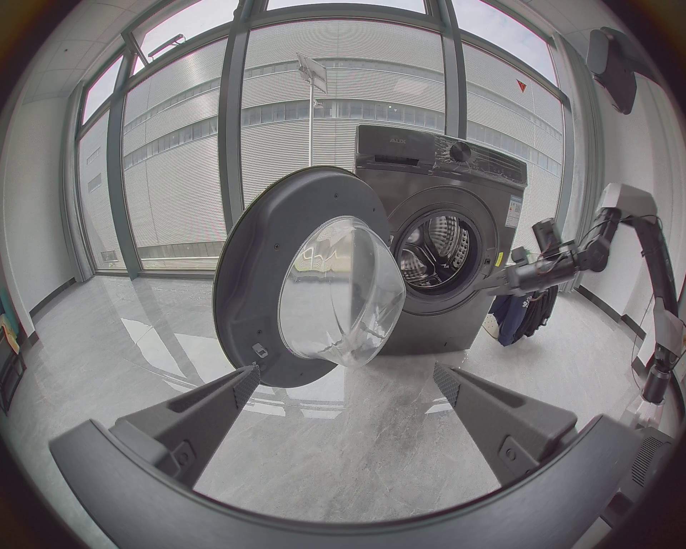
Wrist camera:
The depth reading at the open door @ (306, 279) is 273 millimeters.
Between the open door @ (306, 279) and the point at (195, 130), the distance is 1649 millimeters.
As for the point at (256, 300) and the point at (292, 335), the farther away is the point at (292, 335).
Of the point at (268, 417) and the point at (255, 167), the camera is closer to the point at (268, 417).
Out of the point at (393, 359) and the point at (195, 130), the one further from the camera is the point at (195, 130).
